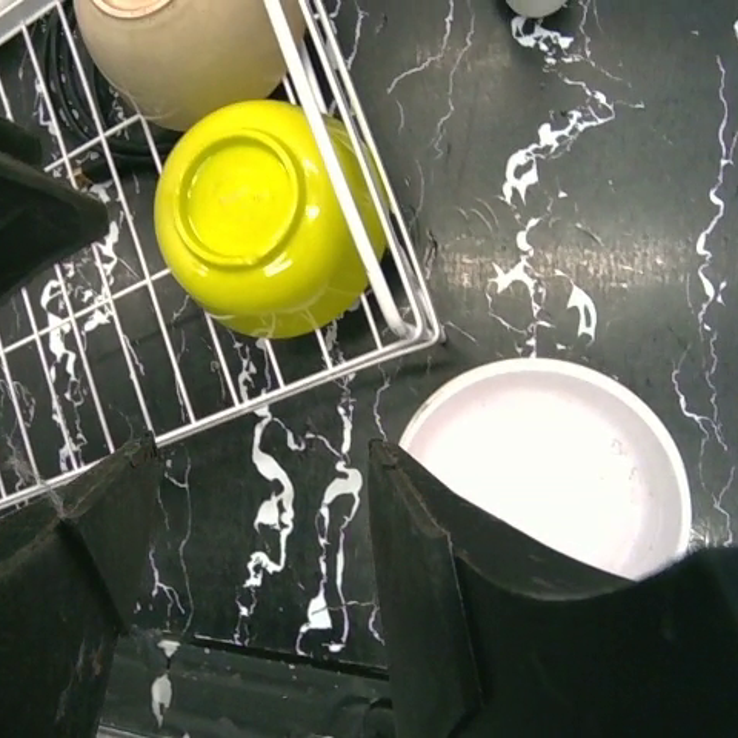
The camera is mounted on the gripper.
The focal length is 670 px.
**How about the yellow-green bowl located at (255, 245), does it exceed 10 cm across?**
No

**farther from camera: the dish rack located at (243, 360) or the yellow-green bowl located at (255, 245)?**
The dish rack

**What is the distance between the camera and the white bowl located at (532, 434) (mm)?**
288 mm

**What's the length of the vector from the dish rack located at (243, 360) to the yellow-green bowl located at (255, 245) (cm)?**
11.4 cm

